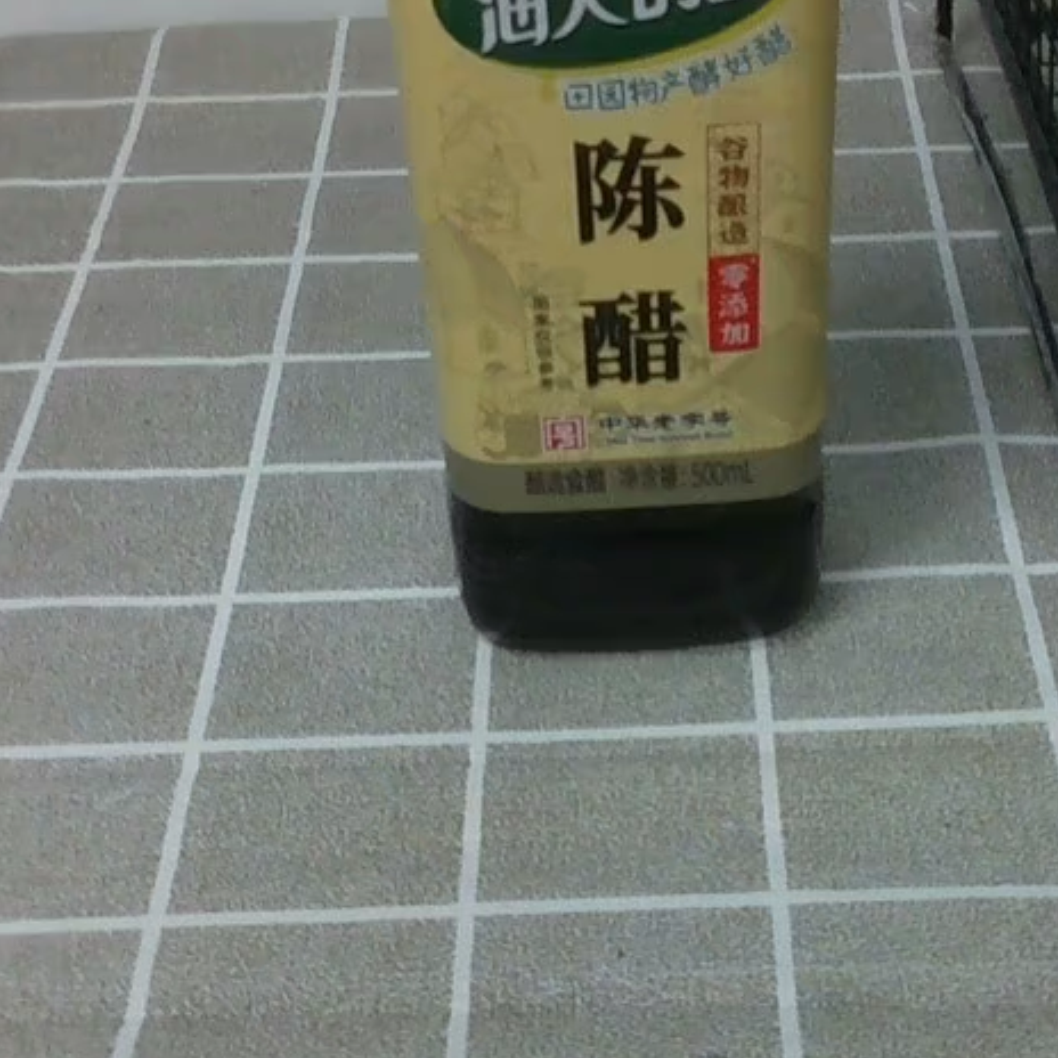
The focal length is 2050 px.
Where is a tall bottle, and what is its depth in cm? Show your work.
Location: (619, 251)
Edges: (422, 258), (826, 258)
Size in the image = 826 − 422 = 404 px
Physical size ≈ 6.1 cm
Depth = focal length × physical size / size in the image = 2050 × 6.1 / 404 = 31.0 cm
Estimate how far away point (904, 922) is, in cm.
31.5
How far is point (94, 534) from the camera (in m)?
0.393
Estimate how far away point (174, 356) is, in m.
0.438
